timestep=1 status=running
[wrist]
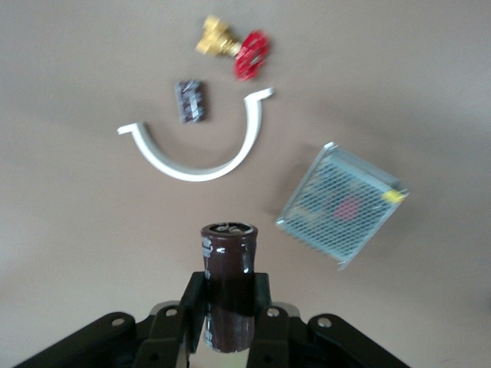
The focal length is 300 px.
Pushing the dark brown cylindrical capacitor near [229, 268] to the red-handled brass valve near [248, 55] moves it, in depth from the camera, farther
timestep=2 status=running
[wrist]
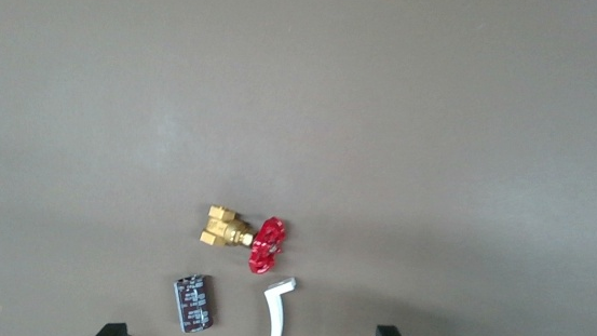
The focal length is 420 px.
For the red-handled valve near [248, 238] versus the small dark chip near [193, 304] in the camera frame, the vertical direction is up.
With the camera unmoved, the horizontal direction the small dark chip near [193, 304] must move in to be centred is right.
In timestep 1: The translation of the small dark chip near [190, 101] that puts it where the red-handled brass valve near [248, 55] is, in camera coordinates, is 6.8 cm to the right, 3.2 cm up and 4.9 cm back.
